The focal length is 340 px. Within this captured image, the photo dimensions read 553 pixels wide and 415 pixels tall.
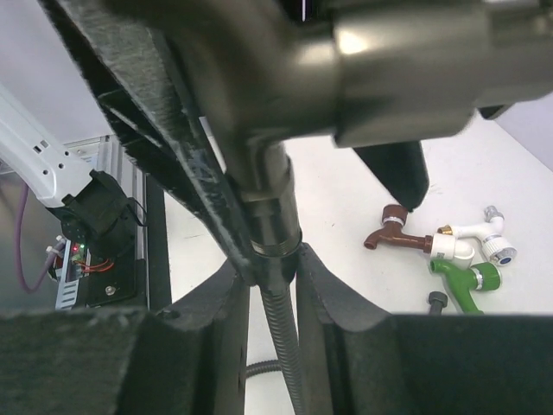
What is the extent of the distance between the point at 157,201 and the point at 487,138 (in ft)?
2.167

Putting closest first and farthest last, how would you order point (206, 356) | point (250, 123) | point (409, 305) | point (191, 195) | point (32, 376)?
point (32, 376) < point (206, 356) < point (250, 123) < point (191, 195) < point (409, 305)

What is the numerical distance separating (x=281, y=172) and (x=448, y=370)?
0.224ft

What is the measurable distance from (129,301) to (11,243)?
25.9 cm

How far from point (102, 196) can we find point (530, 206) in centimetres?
67.2

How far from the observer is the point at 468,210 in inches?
22.22

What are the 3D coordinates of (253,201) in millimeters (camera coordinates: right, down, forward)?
(-7, -3, 98)

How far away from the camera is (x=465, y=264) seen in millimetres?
473

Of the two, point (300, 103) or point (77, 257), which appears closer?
point (300, 103)

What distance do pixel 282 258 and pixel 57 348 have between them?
0.092 m

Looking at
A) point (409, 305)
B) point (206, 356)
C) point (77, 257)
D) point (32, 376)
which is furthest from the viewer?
point (77, 257)

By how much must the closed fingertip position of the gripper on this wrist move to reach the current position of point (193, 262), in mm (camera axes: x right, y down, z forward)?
(-129, 61, 377)

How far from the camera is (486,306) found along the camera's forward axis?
458mm

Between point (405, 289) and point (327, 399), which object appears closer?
point (327, 399)

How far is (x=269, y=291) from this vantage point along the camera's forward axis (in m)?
0.133

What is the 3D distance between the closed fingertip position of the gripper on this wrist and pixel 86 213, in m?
0.374

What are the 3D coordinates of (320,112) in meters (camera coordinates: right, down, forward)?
(0.009, -0.021, 0.071)

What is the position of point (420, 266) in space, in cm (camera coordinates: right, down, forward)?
(21.3, 8.2, 50.1)

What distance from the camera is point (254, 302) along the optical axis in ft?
1.573

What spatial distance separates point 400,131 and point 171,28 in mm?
52

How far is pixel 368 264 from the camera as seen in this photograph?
508mm

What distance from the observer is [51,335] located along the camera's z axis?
0.033 m

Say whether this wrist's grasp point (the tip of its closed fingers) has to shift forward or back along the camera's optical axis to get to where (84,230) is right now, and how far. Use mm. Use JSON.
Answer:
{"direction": "forward", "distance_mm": 295}

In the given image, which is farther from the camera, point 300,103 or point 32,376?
point 300,103

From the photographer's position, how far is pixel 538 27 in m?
0.060

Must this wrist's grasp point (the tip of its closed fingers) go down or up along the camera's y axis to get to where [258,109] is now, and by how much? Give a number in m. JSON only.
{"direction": "up", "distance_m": 0.040}

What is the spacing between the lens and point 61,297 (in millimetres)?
495
